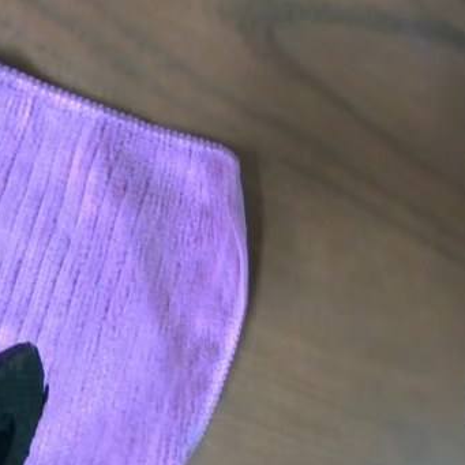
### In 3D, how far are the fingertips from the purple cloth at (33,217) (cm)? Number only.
12.4

